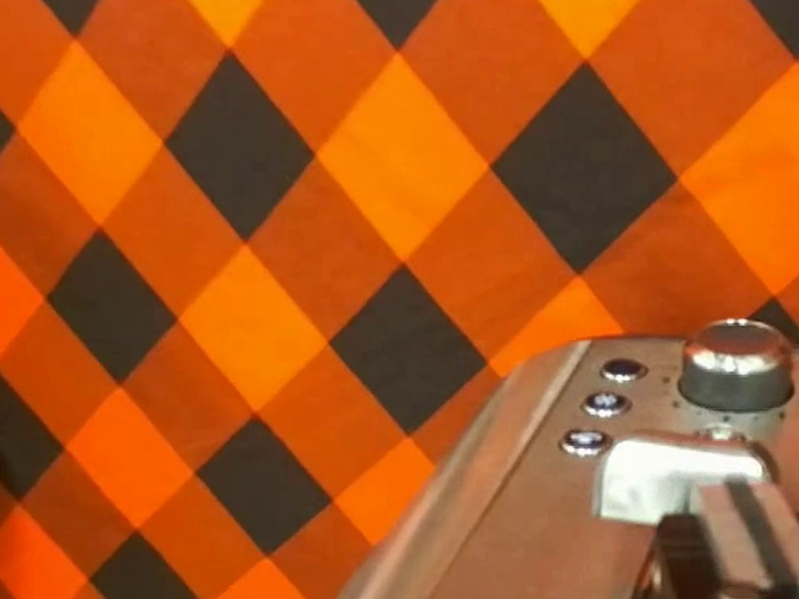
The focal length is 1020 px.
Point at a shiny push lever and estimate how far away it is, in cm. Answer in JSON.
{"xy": [665, 477], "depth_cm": 19.1}
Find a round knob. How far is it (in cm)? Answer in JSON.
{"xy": [736, 367], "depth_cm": 22.7}
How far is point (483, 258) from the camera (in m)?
0.300
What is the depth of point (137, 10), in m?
0.308
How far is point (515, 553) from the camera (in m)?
0.191
